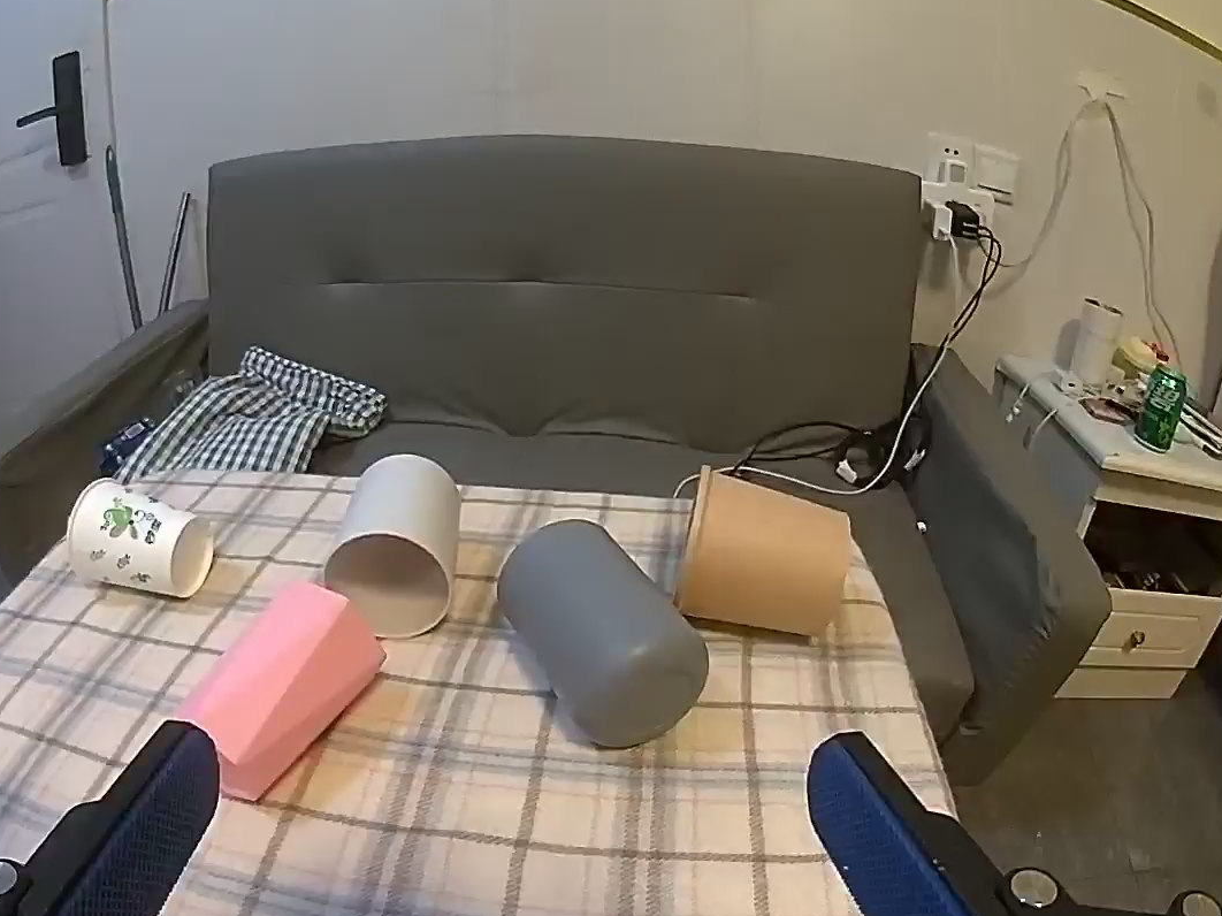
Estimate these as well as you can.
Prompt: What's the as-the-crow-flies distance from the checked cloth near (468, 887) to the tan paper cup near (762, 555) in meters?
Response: ~0.217m

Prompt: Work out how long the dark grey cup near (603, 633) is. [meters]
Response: ~0.117m

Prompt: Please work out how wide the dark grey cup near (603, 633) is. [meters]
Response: ~0.065m

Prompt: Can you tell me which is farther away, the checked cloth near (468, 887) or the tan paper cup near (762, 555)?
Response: The tan paper cup

